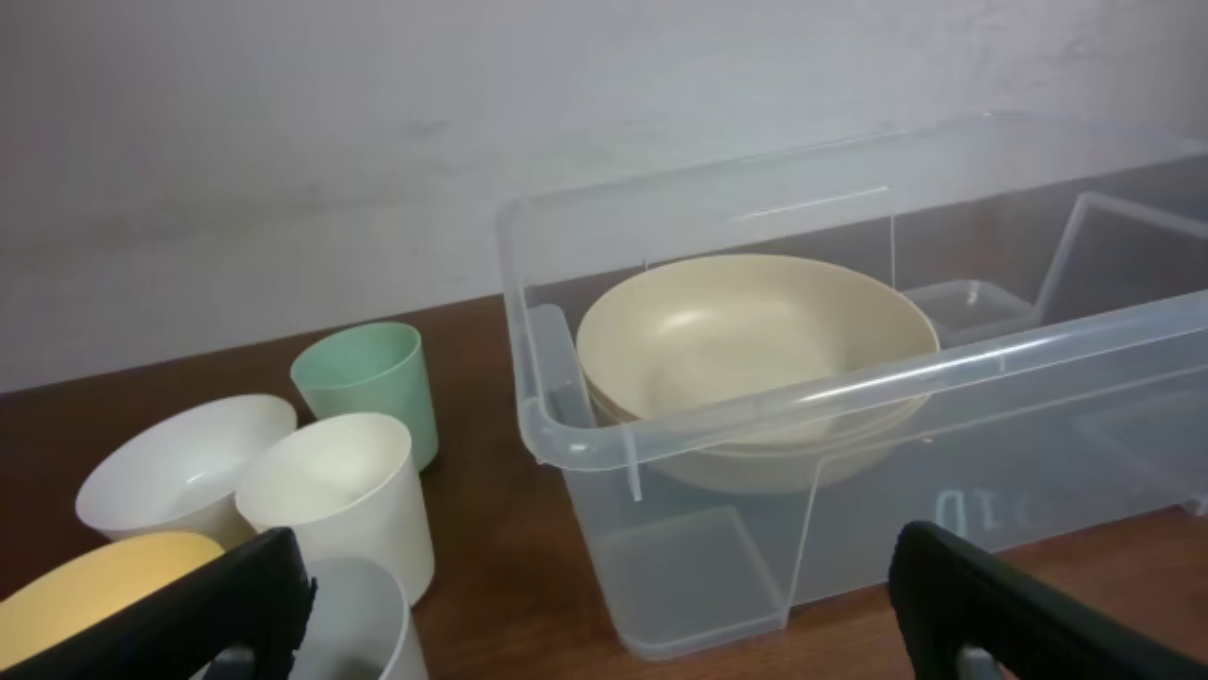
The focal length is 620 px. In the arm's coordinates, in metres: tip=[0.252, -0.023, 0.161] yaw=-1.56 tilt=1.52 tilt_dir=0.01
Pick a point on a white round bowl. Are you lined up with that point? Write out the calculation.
White round bowl: pixel (161, 484)
Where the gripper would land if lowered vertically: below the image
Error right in the image ~ -0.314 m
Error up in the image ~ 0.236 m
Image right, in the arm's axes = (cos(yaw), sin(yaw)) = (cos(-1.56), sin(-1.56)) = (0.011, -1.000)
Image up, in the arm's axes = (-sin(yaw), cos(yaw)) = (1.000, 0.011)
Move = error right * image right + error up * image up = -0.314 * (0.011, -1.000) + 0.236 * (1.000, 0.011) = (0.233, 0.317) m
Target = tip + move = (0.252, -0.023) + (0.233, 0.317) = (0.485, 0.294) m
Distance to move = sqrt(0.233**2 + 0.317**2) = 0.393 m
Lined up (within 0.02 m)? 0.393 >= 0.02, so no
